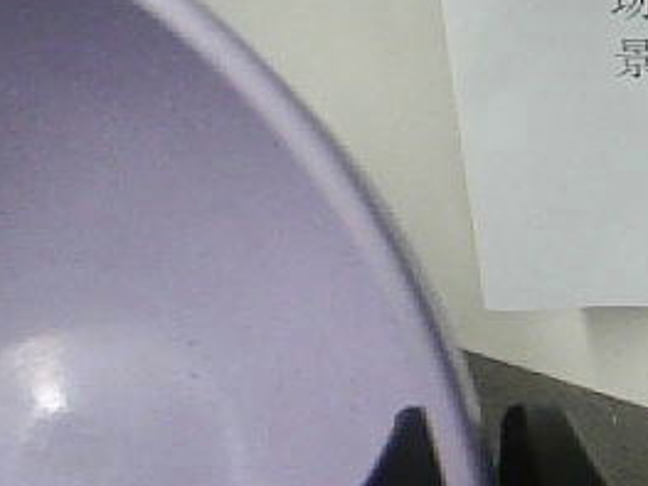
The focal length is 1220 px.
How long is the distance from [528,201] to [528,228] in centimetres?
1.9

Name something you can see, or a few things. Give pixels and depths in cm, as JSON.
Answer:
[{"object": "bowl", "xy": [20, 378], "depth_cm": 18.7}]

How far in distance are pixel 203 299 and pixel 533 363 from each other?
706 mm

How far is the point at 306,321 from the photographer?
0.161 meters

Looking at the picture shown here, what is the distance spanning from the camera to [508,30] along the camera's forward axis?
0.652 meters

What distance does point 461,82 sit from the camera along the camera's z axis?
2.215ft

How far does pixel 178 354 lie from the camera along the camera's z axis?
17.8cm

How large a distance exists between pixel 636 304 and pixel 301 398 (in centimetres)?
58.3

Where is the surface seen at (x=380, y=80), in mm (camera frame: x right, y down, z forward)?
(38, -109, 817)

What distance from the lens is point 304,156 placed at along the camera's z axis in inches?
4.33

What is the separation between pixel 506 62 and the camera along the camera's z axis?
662 millimetres

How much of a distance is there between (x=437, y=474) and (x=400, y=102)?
0.722 m

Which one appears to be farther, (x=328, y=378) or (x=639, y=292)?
(x=639, y=292)

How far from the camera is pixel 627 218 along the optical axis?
0.688m

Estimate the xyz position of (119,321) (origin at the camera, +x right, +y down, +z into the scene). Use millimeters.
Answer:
(-29, 11, 181)

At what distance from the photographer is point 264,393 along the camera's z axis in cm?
17.0

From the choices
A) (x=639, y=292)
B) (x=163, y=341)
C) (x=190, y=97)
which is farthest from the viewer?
(x=639, y=292)
